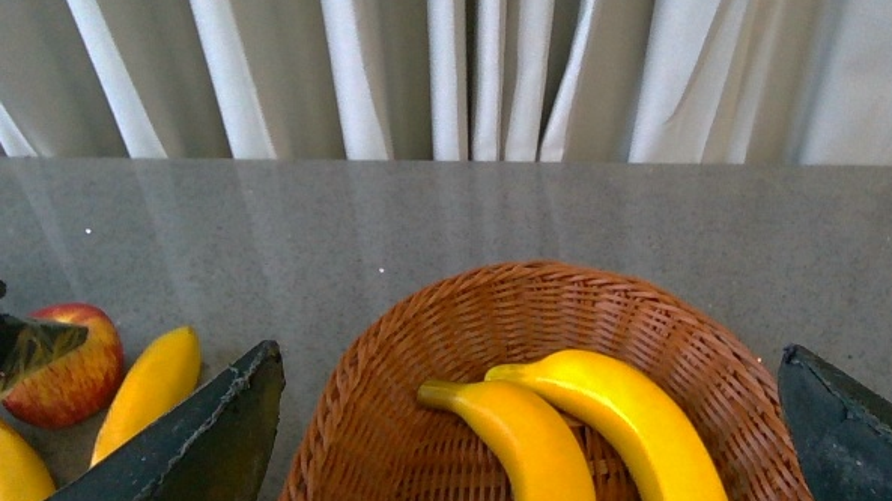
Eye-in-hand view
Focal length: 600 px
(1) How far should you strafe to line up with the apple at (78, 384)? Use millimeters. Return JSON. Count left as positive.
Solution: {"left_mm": 254}
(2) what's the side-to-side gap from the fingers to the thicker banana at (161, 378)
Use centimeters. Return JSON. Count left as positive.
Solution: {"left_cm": 20.3}
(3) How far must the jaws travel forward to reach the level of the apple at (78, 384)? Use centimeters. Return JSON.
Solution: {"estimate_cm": 18.8}
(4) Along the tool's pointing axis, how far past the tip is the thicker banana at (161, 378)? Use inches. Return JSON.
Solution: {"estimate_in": 7.5}
